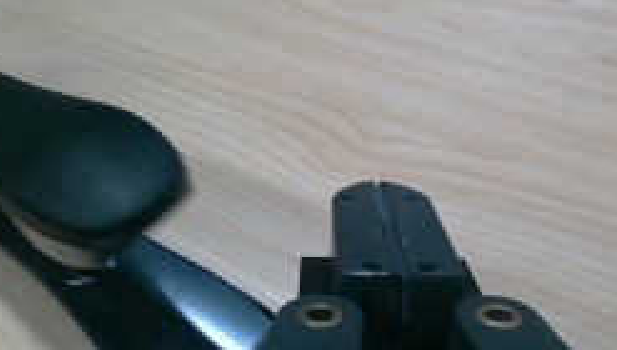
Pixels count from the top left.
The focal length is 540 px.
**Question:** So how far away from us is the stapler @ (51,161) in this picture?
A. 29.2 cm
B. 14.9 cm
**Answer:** B. 14.9 cm

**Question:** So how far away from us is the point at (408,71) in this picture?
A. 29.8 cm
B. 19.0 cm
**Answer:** A. 29.8 cm

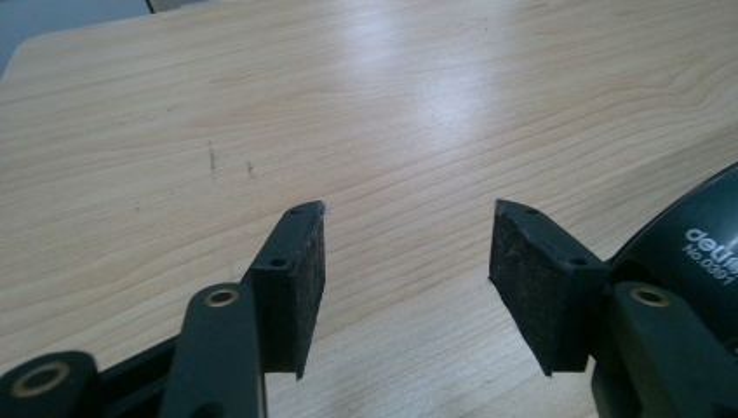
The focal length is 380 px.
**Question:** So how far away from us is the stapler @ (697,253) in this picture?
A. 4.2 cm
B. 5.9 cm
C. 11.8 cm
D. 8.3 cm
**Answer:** C. 11.8 cm

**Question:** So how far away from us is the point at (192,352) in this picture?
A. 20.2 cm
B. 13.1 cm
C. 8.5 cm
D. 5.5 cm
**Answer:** D. 5.5 cm

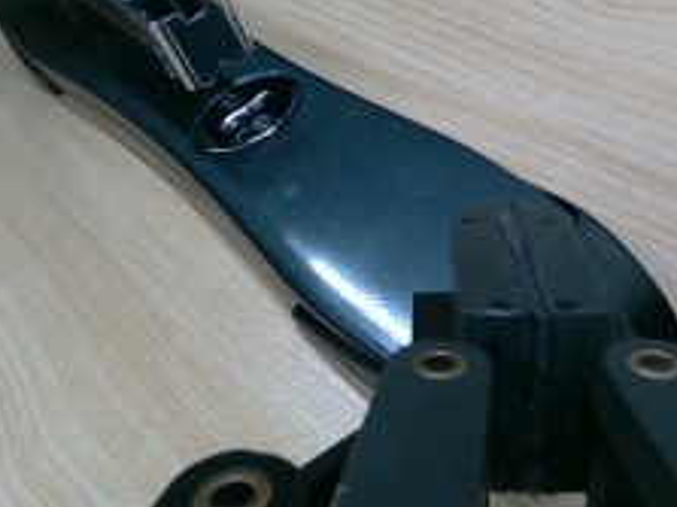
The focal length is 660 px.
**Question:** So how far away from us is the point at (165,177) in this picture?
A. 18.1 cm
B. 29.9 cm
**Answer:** A. 18.1 cm

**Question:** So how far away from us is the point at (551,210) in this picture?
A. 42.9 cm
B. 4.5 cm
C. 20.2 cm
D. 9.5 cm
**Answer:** D. 9.5 cm

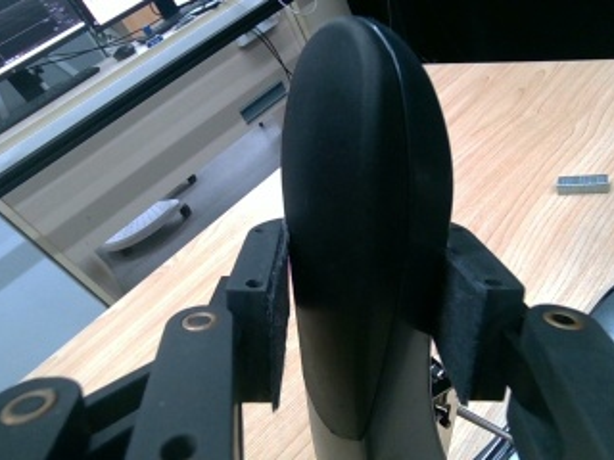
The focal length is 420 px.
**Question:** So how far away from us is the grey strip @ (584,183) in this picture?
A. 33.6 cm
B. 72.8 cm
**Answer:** A. 33.6 cm

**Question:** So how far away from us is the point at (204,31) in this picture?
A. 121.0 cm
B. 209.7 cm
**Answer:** A. 121.0 cm

